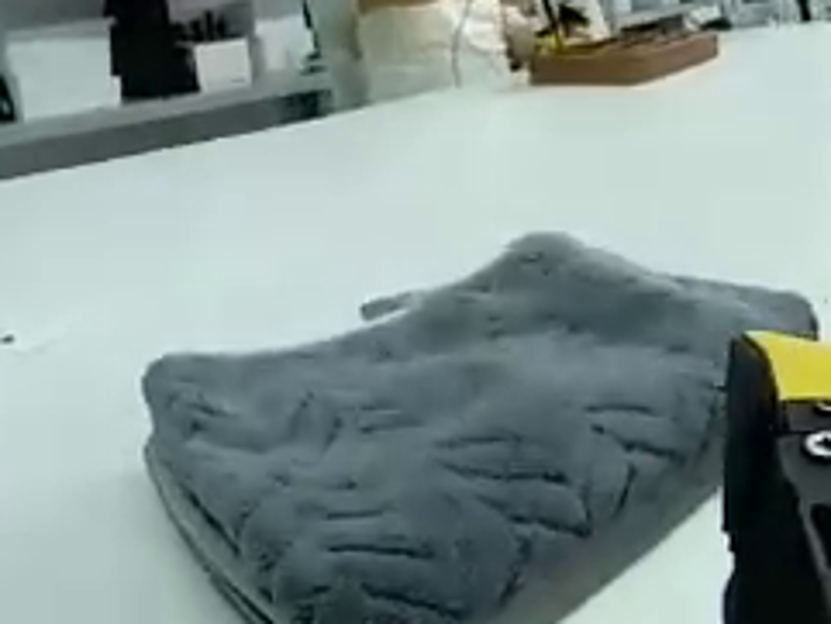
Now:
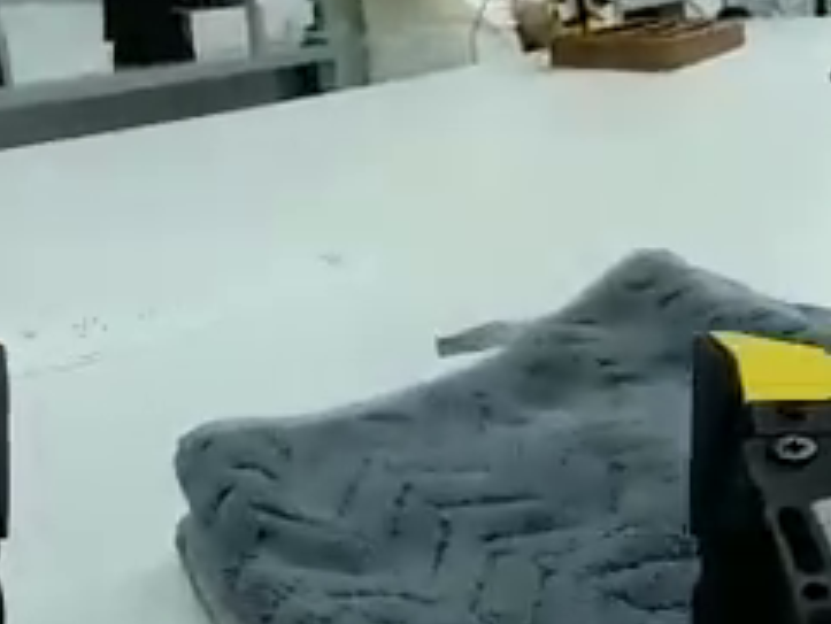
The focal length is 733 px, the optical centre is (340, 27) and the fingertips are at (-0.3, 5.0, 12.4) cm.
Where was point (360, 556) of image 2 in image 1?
[270, 441]
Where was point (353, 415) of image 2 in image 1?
[280, 354]
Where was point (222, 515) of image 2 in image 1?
[169, 415]
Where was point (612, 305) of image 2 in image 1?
[505, 275]
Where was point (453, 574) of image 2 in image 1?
[333, 452]
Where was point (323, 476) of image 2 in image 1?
[251, 392]
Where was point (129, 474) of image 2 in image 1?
[110, 413]
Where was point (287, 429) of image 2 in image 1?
[226, 360]
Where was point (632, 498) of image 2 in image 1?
[477, 404]
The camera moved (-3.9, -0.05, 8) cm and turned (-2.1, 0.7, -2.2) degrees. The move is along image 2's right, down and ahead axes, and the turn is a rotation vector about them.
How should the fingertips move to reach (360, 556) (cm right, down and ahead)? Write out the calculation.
In image 1: (270, 441)
Lens distortion: too large to triangulate
Estimated depth: about 15.4 cm
Right of the camera: about 0.5 cm
Down from the camera: about 13.8 cm
Offset = (right, down, depth) - fingertips = (0.5, 13.8, 15.4) - (-0.3, 5.0, 12.4) = (0.8, 8.8, 3.0) cm
Would the fingertips close on that exact spot? no
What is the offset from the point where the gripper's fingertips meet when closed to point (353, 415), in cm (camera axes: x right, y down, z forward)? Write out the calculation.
In image 1: (280, 354)
Lens distortion: too large to triangulate
Estimated depth: about 21.9 cm
Right of the camera: about 0.4 cm
Down from the camera: about 12.9 cm
Offset = (right, down, depth) - fingertips = (0.4, 12.9, 21.9) - (-0.3, 5.0, 12.4) = (0.7, 7.9, 9.5) cm
Would the fingertips close on that exact spot? no
